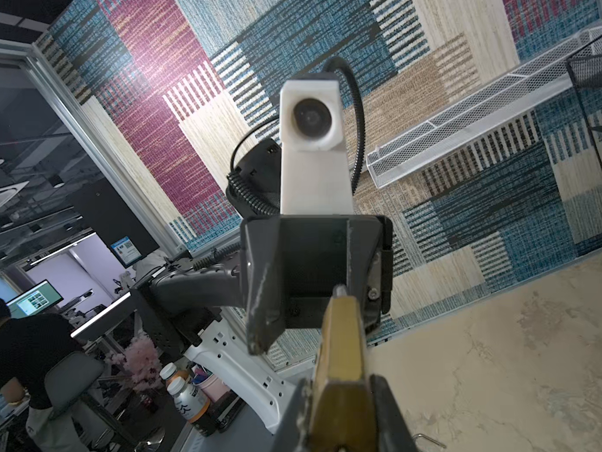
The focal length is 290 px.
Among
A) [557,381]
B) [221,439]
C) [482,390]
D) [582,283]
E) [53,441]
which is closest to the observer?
[557,381]

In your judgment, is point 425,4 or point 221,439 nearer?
point 425,4

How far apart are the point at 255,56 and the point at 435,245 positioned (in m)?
0.555

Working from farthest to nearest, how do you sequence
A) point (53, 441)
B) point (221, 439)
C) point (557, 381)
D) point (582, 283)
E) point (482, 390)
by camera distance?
1. point (53, 441)
2. point (221, 439)
3. point (582, 283)
4. point (482, 390)
5. point (557, 381)

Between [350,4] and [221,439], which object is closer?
[350,4]

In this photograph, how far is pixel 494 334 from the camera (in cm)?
53.5

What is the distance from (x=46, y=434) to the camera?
231.6 centimetres

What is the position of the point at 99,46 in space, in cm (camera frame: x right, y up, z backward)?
(-40.7, 34.6, -67.7)

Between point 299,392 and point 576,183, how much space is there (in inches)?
30.48

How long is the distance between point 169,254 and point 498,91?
2.650 ft

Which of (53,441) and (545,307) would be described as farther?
(53,441)

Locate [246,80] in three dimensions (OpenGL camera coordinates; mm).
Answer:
(-108, 283, -639)

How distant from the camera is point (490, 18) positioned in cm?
50.7

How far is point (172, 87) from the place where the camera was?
67.7 centimetres

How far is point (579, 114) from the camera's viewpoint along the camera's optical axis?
0.523 metres

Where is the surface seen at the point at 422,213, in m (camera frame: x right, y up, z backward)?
(0.286, 0.027, -0.658)

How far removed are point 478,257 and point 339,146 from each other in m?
0.644

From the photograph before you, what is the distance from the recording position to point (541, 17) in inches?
19.21

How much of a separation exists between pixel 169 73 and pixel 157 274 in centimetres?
43.2

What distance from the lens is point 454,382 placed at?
512mm

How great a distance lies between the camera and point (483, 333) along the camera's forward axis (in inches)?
21.79

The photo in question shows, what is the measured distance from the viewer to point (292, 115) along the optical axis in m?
0.161

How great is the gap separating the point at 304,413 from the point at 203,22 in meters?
0.713
